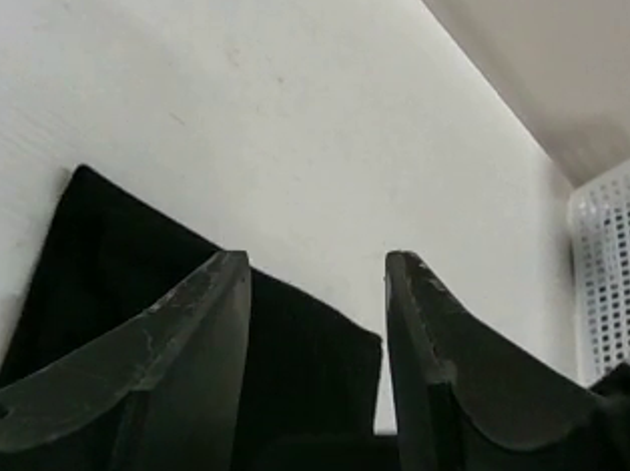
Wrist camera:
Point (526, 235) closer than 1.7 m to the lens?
yes
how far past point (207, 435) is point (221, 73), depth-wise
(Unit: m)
0.311 m
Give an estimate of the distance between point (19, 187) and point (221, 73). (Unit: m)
0.150 m
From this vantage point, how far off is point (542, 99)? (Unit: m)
0.808 m
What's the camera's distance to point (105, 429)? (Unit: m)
0.071 m
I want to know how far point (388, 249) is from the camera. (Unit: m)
0.537 m
